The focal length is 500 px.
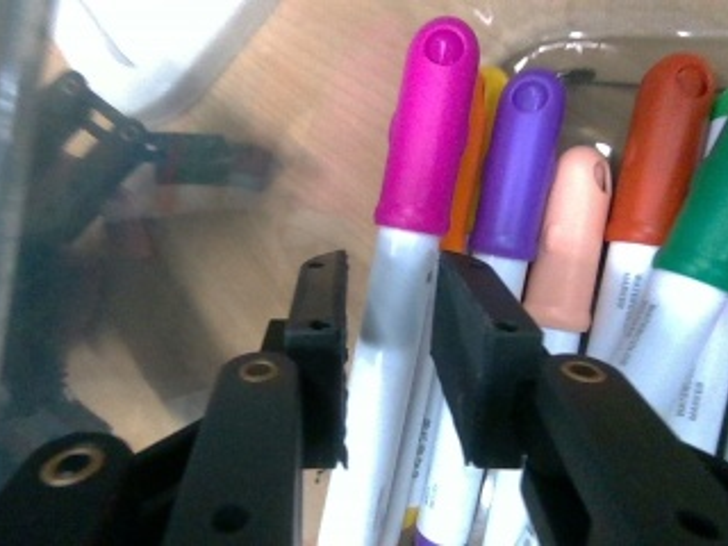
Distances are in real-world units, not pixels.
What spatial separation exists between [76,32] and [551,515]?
26.4 centimetres

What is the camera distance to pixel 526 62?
0.153 m

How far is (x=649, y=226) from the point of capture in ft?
0.397

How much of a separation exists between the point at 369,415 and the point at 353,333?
0.061 m

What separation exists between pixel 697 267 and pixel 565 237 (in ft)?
0.096

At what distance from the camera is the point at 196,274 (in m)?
0.199

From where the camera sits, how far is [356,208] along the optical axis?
0.174 metres

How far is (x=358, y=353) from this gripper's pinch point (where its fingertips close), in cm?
1.5

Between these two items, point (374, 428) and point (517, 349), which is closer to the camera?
point (517, 349)

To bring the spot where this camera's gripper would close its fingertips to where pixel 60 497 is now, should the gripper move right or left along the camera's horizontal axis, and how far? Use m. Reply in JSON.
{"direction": "left", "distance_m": 0.036}

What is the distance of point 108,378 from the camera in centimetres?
21.3

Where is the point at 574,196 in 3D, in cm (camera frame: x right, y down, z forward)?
(5.3, -1.9, 12.7)

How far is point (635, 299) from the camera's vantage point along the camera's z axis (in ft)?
0.401

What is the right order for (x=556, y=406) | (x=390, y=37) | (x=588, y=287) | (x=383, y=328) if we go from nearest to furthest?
(x=556, y=406) < (x=383, y=328) < (x=588, y=287) < (x=390, y=37)

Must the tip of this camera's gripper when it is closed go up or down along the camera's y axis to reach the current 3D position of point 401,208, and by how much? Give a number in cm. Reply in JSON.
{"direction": "up", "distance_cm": 2.1}

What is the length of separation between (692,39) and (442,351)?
0.116 meters

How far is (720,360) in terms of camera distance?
0.117 m

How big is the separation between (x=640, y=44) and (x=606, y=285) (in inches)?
2.80

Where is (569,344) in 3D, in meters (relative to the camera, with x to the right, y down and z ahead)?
(0.052, 0.018, 0.128)

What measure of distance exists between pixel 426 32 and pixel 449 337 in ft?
0.222

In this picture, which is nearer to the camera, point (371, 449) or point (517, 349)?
point (517, 349)

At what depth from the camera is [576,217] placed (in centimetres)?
12.7

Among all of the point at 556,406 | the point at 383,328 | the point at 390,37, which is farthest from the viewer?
the point at 390,37

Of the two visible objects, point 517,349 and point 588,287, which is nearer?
point 517,349

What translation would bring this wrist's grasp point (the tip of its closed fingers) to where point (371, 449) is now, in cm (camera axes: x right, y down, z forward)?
(-0.2, 3.4, 0.1)

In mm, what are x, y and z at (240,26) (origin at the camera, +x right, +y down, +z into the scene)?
(-49, -97, 191)

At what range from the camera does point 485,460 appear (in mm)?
80
